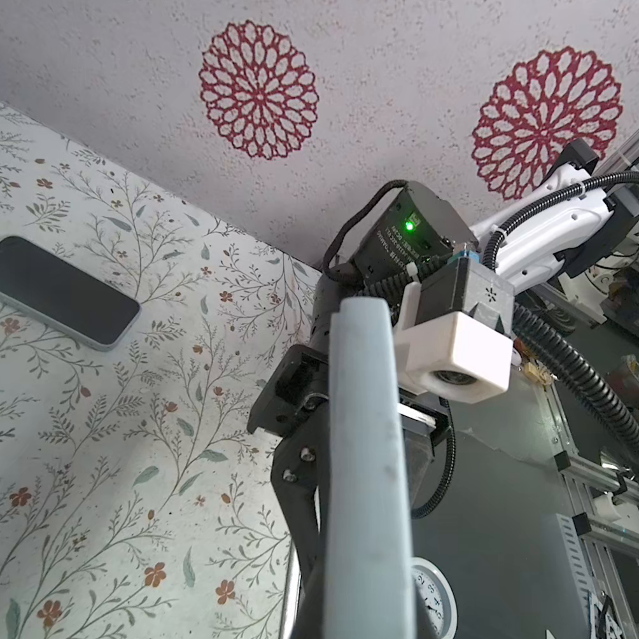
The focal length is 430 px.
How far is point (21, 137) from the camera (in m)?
0.545
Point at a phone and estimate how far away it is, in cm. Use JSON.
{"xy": [17, 272], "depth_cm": 43.5}
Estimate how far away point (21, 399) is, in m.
0.381
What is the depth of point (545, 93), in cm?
59.7
